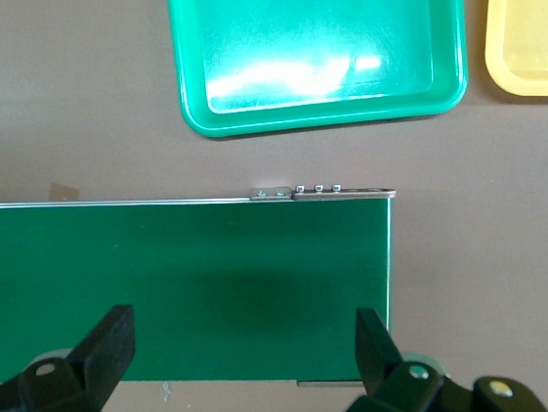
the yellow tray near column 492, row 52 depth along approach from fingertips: 17 centimeters
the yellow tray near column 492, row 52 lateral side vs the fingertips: Right
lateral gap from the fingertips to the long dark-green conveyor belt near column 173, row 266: Left: 7 centimeters
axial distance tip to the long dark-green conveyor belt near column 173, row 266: 14 centimeters
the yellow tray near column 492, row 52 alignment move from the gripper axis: Right: 20 centimeters; up: 15 centimeters
